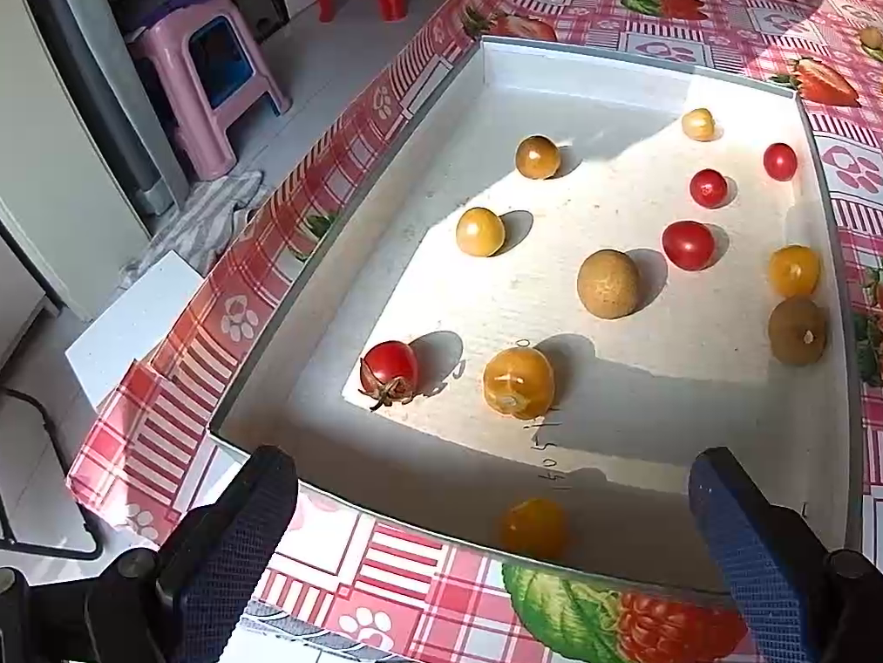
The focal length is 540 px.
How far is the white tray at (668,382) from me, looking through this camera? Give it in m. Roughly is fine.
I'd estimate 0.20 m.
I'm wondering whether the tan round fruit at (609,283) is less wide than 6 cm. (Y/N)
Y
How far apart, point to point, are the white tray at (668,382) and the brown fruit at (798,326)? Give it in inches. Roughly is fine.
About 2 in, straight-line.
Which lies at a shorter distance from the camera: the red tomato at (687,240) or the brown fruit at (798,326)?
The closer one is the brown fruit.
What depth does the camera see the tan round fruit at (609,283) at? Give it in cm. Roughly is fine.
Roughly 20 cm.
